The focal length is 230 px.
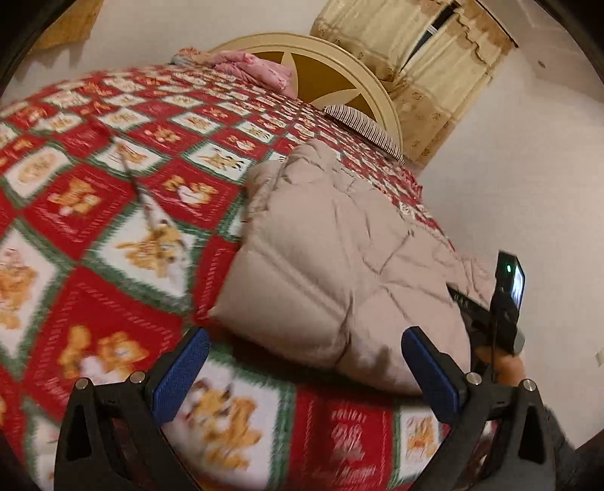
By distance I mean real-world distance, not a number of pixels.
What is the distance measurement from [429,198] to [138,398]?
2.405 m

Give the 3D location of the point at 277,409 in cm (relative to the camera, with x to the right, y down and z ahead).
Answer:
(-1.7, 9.2, 12.1)

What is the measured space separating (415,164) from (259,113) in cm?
167.6

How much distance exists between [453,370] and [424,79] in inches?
82.72

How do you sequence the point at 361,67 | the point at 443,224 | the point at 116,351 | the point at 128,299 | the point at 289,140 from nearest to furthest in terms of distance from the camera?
the point at 116,351
the point at 128,299
the point at 289,140
the point at 361,67
the point at 443,224

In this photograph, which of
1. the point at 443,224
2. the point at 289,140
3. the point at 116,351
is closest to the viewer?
the point at 116,351

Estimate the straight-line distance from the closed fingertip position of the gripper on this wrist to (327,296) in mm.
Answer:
23

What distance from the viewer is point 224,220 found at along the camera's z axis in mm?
210

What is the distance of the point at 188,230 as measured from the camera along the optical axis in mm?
179

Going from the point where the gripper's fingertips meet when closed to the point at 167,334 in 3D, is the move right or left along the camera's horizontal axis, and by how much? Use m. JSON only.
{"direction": "left", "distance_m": 0.083}

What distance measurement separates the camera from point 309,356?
122 mm

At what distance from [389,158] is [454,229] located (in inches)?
35.85

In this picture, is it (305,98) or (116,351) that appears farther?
(305,98)

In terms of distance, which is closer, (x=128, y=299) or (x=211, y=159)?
(x=128, y=299)

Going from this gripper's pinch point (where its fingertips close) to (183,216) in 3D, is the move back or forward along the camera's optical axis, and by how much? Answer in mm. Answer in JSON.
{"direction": "forward", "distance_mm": 54}

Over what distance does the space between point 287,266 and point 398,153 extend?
5.260 feet

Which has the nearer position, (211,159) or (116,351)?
(116,351)

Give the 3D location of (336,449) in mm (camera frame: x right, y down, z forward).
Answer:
(21, 124, 114)

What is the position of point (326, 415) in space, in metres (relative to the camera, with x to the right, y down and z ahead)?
(0.015, 0.106, 0.132)

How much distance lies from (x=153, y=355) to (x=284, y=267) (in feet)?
0.305

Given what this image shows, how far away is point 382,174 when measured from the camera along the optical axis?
0.874 metres

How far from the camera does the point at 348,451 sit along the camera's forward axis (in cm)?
11.5

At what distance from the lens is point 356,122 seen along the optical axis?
4.186 feet

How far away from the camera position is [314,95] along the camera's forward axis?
4.708ft

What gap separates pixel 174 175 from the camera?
213 millimetres

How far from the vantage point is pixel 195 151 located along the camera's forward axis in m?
0.266

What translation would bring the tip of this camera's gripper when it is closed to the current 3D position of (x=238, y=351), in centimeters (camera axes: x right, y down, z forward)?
(-4.2, 2.4, 0.5)
